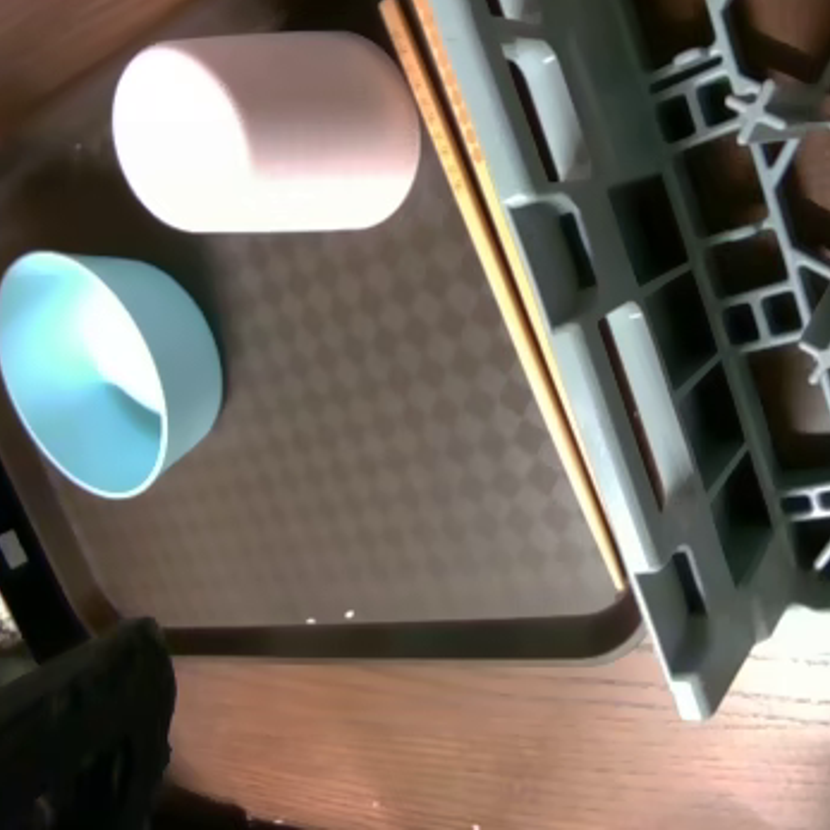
With x growing to the right, is centre_x minus the white cup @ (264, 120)'s x greater than zero? Answer: Yes.
Which side of the small light-blue bowl @ (104, 338) would you tap to send it toward the middle of the picture, right or left? Answer: Left.
